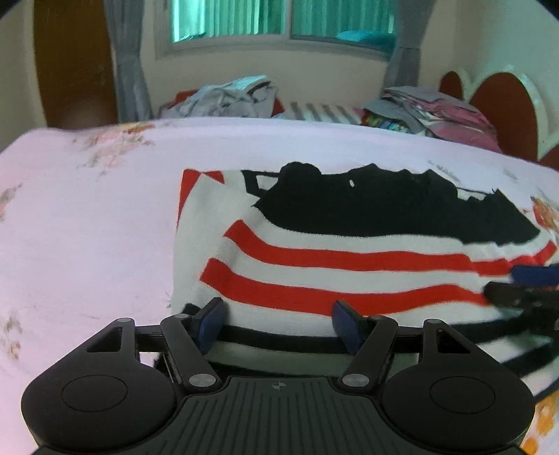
Query: Give the depth of the spot at (434, 43) relative to the camera. [millimetres]
Result: 1233
Query: Would you say the spot at (294, 303) lies more than 400 mm from where the camera is?
Result: no
Query: The spot at (259, 291) — depth, in millimetres?
Result: 167
Query: The spot at (379, 341) — depth, in millimetres?
Result: 81
Query: The spot at (470, 89) and the spot at (139, 390): which one is nearer to the camera?
Result: spot at (139, 390)
Query: What's the distance to the spot at (164, 79) from the camera position, in millimetres?
Result: 1399
